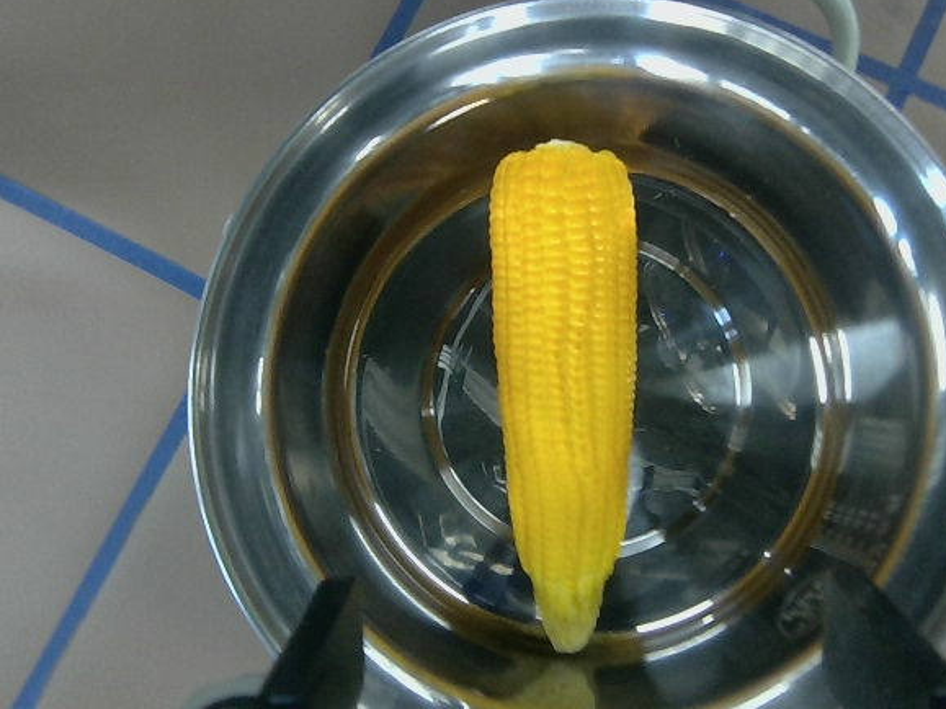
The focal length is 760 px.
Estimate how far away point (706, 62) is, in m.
0.24
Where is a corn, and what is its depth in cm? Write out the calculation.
Position in the image: (564, 242)
Endpoints: (563, 142), (563, 651)
Span in the image = 651 - 142 = 509 px
Real span ≈ 18.0 cm
Distance = focal length · real span / span in the image = 760 · 18.0 / 509 = 26.9 cm
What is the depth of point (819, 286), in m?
0.27
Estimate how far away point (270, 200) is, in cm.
23.1
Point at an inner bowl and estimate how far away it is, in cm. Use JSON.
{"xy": [825, 389], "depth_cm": 27.9}
